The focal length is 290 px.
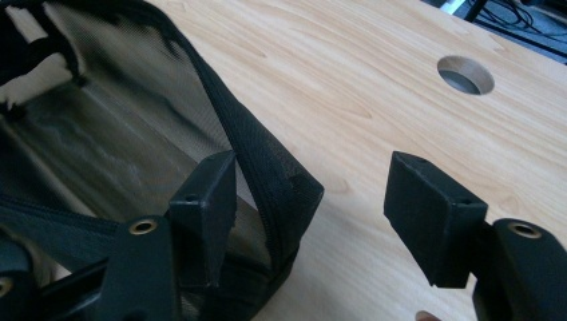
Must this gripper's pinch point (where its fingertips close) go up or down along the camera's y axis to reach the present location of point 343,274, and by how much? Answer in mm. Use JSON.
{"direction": "down", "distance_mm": 54}

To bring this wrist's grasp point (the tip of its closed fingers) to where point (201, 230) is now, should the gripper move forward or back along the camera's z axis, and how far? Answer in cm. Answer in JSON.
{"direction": "back", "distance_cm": 4.4}

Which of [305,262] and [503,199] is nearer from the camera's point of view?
[305,262]

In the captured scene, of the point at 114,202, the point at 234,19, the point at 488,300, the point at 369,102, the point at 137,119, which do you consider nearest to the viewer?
the point at 488,300

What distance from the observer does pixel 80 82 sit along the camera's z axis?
194 mm

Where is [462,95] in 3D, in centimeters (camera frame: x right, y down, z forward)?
(14.8, -5.3, 23.8)

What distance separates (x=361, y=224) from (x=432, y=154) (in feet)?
0.258

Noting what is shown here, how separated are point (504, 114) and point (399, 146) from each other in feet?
0.345

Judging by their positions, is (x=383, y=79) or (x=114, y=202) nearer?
(x=114, y=202)

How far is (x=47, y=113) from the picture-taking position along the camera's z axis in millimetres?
181

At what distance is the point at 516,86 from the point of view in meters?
0.253

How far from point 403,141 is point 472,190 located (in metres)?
0.054

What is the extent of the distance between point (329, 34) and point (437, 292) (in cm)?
22.0

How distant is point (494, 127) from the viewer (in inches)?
8.78

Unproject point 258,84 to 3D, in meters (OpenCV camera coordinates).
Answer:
(-0.018, -0.057, 0.221)

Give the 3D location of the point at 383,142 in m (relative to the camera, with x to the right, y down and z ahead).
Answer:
(0.070, -0.012, 0.203)

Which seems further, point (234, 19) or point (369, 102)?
point (234, 19)

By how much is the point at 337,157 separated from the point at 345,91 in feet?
0.207

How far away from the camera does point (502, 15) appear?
152.6 centimetres

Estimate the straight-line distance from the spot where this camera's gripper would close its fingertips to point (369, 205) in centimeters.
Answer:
8.0

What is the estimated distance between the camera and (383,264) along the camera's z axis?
0.519 ft

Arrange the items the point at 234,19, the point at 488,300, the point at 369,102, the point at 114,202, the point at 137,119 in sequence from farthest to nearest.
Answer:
the point at 234,19
the point at 369,102
the point at 137,119
the point at 114,202
the point at 488,300

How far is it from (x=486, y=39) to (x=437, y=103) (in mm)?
123

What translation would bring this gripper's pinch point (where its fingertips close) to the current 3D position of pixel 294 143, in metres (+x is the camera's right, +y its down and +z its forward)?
(-0.001, -0.017, 0.083)

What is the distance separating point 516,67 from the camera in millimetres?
268

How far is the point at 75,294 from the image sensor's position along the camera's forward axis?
61 millimetres

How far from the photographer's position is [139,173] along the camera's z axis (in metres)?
0.163
